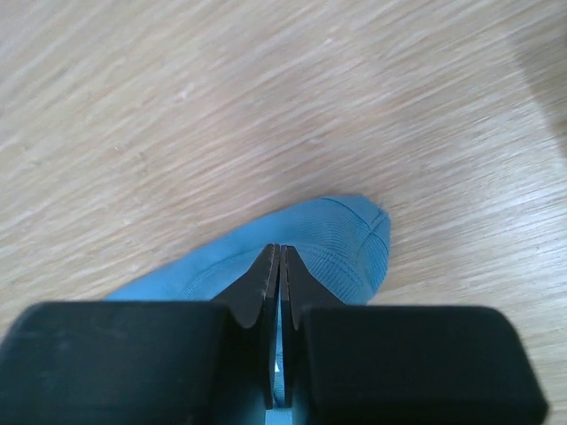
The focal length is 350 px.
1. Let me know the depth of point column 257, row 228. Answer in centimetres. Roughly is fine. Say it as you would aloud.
twenty-two centimetres
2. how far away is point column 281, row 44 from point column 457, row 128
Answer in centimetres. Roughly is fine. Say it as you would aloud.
eleven centimetres
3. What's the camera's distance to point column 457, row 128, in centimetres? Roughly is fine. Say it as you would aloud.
eighteen centimetres
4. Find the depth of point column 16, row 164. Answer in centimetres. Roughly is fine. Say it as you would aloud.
thirty centimetres
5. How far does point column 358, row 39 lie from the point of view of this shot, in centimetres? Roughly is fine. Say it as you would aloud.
nineteen centimetres
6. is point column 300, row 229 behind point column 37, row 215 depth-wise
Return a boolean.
false
